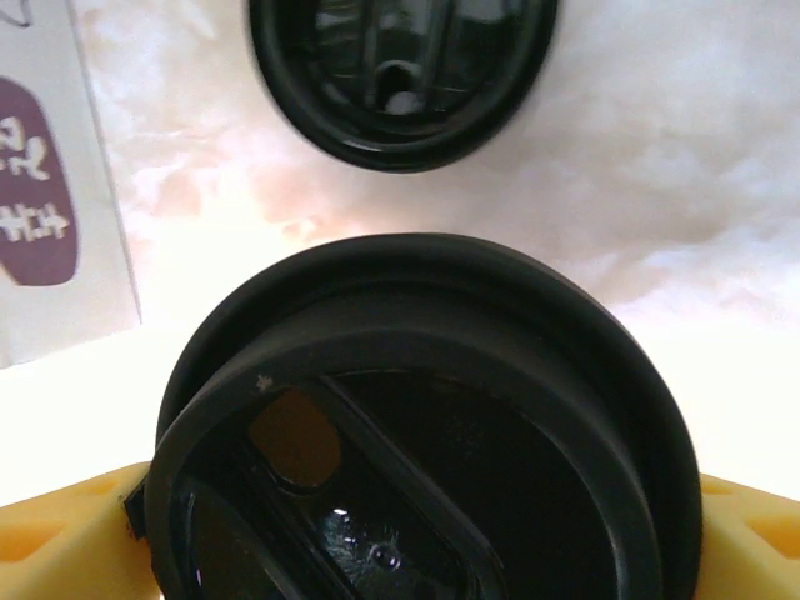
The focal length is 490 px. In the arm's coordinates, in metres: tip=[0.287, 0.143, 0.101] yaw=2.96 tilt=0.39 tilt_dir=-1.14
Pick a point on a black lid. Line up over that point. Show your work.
Black lid: pixel (398, 86)
Going straight down, the gripper lands at: (403, 491)
Gap right in the picture ≈ -0.018 m
Gap up in the picture ≈ 0.094 m
Picture right, in the arm's axes = (cos(yaw), sin(yaw)) = (cos(2.96), sin(2.96)) = (-0.984, 0.181)
Picture up, in the arm's axes = (-sin(yaw), cos(yaw)) = (-0.181, -0.984)
Move = gap right × picture right + gap up × picture up = -0.018 × (-0.984, 0.181) + 0.094 × (-0.181, -0.984) = (0.001, -0.096) m
New position = tip + move = (0.287, 0.143) + (0.001, -0.096) = (0.288, 0.047) m
Distance to move = √(0.001² + (-0.096)²) = 0.096 m
Lined up before the move (within 0.02 m)? 0.096 ≥ 0.02, so no
